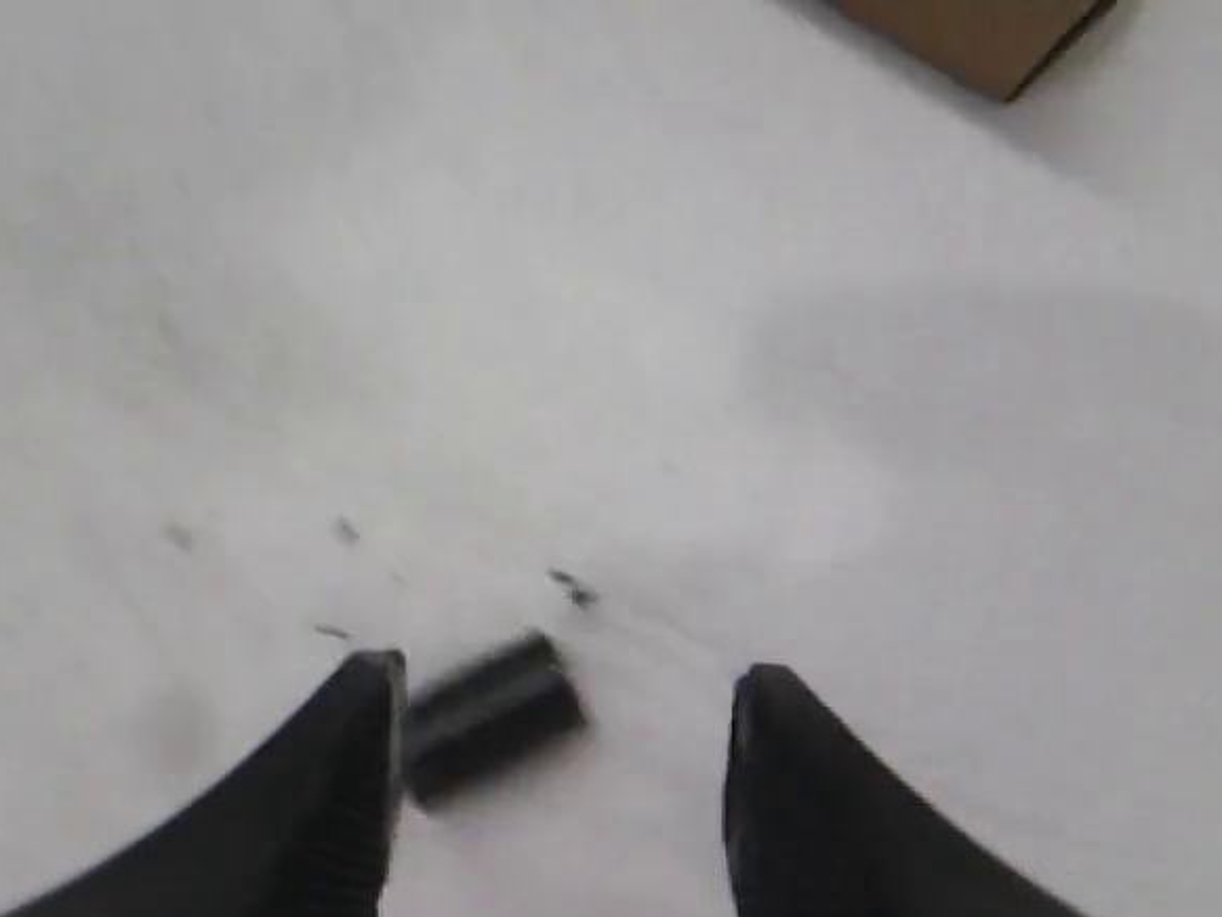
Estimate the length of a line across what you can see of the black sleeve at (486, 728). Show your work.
Real size ≈ 2.0 cm
Edge pixels: (456, 669), (507, 770)
Size in the image = √((507 − 456)² + (770 − 669)²) = 113 px
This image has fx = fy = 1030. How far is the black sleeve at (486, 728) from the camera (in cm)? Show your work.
Distance = focal length × real size / size in the image = 1030 × 2.0 / 113 = 18.2 cm
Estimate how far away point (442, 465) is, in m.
0.194
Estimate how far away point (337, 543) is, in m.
0.191
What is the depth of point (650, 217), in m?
0.202
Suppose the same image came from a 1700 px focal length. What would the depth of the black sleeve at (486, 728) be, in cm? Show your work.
Distance = focal length × real size / size in the image = 1700 × 2.0 / 113 = 30.1 cm
